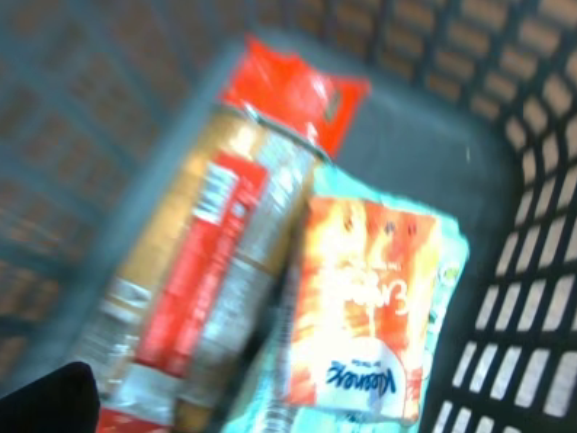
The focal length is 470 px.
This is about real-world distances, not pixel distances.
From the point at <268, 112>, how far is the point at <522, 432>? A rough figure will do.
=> Around 22 cm.
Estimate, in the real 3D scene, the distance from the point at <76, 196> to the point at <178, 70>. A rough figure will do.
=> Around 9 cm.
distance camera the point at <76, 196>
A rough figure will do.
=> Around 26 cm.
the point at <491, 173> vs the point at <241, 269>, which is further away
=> The point at <491, 173>.
